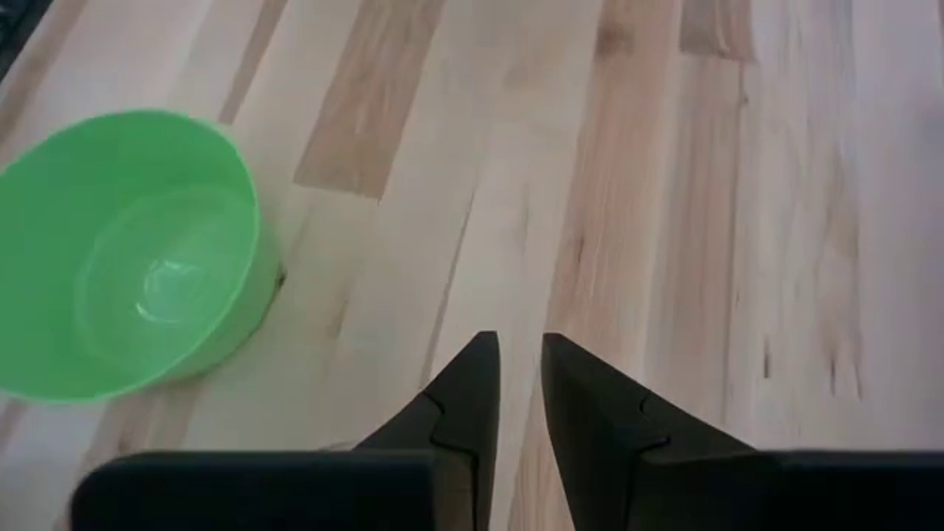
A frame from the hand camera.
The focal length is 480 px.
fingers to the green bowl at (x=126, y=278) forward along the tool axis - 0.108 metres
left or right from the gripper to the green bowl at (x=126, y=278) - left
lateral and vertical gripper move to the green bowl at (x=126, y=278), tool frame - 0.171 metres left, then 0.025 metres down
